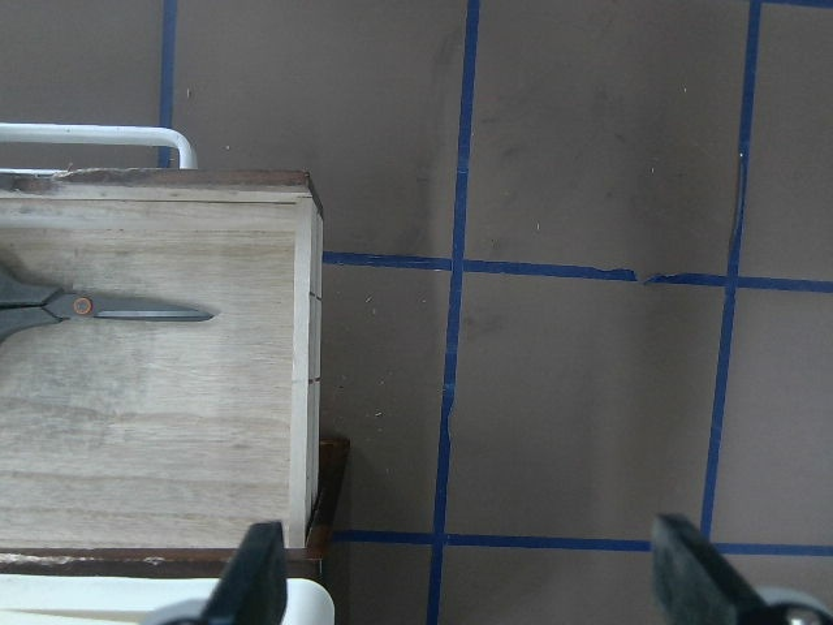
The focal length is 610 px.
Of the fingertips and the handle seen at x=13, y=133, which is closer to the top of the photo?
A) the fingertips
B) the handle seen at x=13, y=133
B
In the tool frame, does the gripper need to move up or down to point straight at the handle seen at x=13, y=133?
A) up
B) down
A
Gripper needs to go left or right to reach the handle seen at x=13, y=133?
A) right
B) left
B
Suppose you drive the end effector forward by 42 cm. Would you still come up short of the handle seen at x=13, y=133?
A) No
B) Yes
A
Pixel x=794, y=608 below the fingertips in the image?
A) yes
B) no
A
